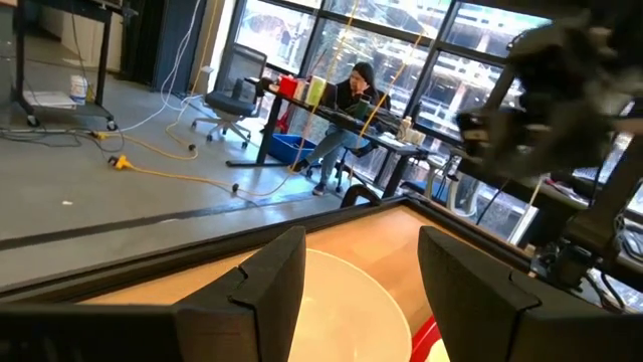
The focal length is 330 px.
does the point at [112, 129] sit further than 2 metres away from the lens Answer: yes
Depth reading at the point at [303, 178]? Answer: ~3.38 metres
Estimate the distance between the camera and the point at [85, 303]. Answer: ~0.27 metres
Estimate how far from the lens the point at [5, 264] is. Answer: ~1.25 metres
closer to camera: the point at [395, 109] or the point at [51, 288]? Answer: the point at [51, 288]
